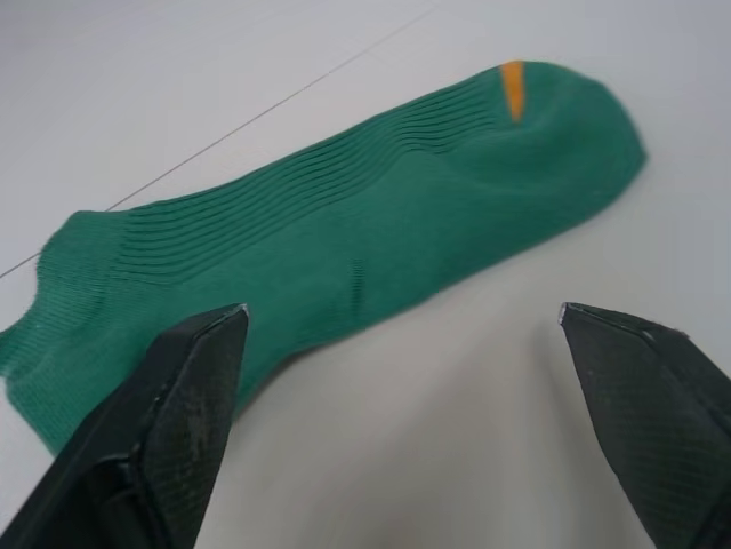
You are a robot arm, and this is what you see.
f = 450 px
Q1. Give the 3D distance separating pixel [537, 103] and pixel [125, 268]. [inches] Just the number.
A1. 5.7

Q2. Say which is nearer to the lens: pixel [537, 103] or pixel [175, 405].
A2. pixel [175, 405]

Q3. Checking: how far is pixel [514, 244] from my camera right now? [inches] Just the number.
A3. 5.0

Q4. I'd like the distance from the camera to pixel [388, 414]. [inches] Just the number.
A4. 4.5

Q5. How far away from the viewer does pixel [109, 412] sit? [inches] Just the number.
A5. 2.3

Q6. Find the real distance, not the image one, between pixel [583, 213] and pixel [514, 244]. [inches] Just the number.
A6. 1.1

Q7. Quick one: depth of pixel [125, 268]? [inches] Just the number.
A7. 5.8

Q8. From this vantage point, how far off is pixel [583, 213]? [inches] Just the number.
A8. 5.4

